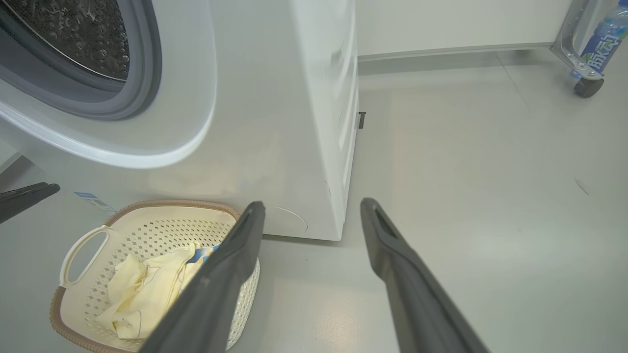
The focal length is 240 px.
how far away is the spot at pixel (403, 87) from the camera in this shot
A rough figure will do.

77 cm.

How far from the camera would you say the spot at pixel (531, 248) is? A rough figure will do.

39 cm.

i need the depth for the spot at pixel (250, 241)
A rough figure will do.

9 cm.

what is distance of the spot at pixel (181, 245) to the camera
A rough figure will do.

51 cm.

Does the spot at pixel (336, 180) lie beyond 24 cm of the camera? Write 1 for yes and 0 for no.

1

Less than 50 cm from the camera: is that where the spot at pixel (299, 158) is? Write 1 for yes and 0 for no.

1

